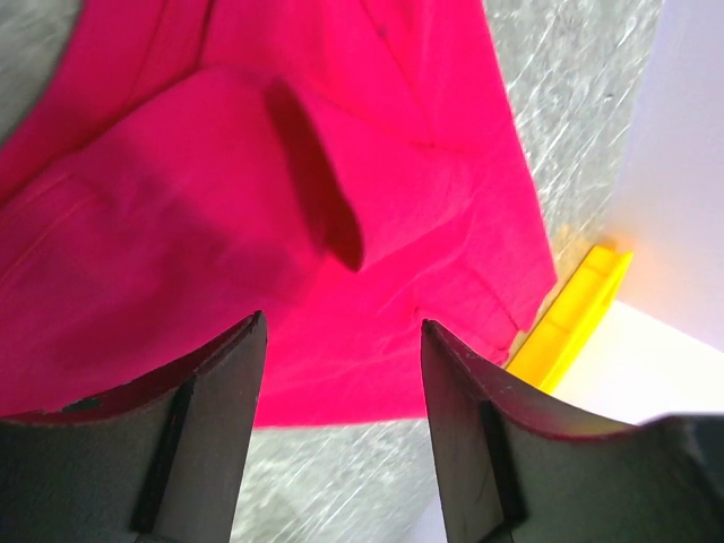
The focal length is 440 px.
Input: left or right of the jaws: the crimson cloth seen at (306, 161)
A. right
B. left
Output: B. left
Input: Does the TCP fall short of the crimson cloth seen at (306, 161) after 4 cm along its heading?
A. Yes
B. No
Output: A. Yes
